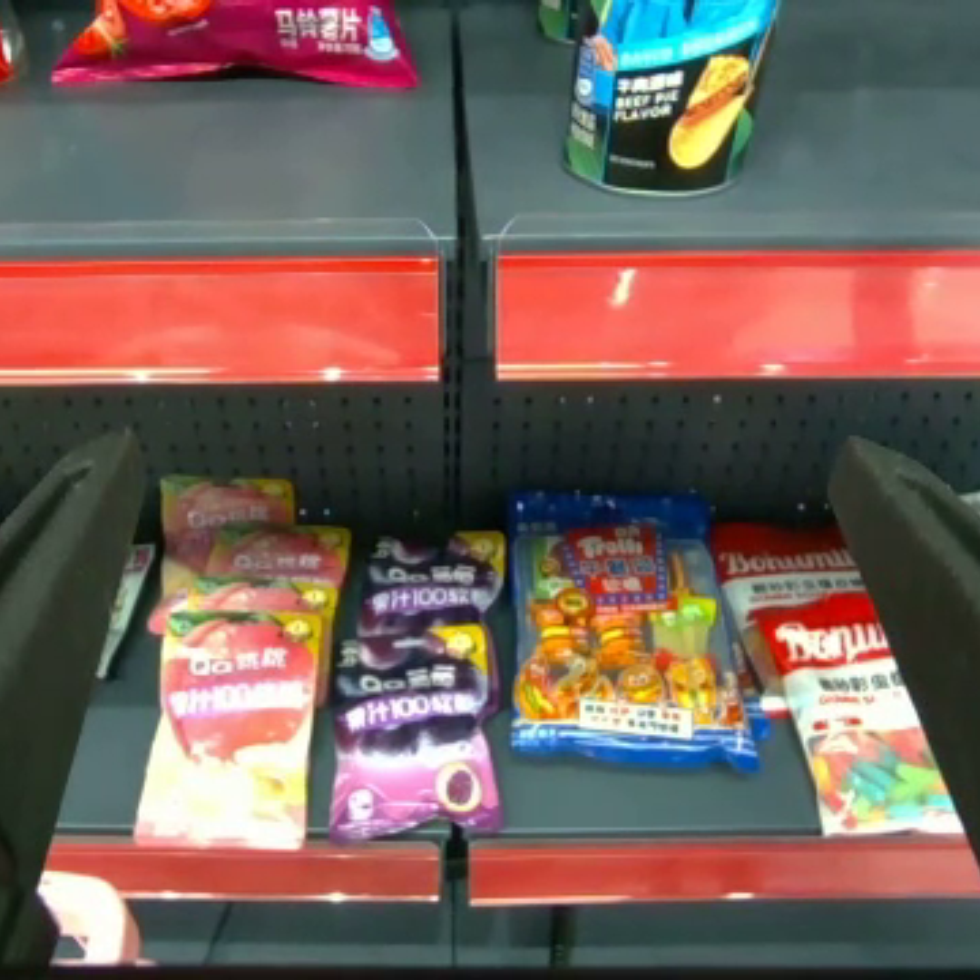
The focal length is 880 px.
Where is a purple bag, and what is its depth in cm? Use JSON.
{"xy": [417, 722], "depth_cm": 60.4}
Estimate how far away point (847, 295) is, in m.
0.277
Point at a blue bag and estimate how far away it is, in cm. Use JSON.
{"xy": [622, 630], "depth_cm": 63.9}
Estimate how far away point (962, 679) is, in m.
0.095
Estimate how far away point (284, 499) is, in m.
0.738
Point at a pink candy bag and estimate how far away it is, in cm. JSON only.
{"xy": [232, 722], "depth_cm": 59.7}
